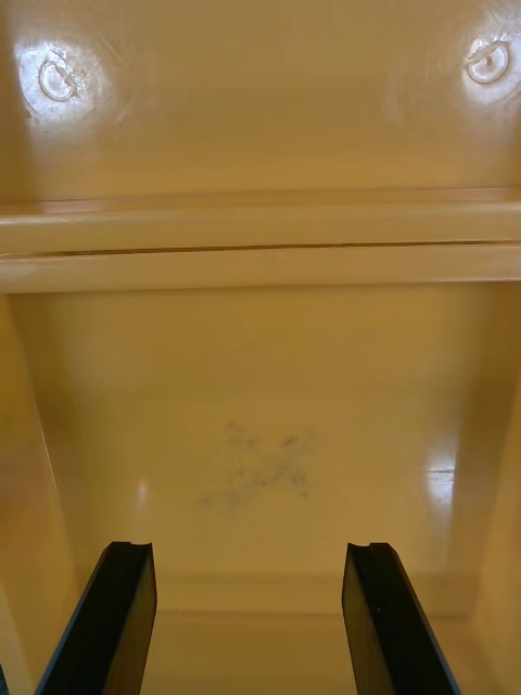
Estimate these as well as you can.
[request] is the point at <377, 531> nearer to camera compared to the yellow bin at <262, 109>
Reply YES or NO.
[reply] NO
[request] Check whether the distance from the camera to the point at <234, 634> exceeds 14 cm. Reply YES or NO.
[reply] YES
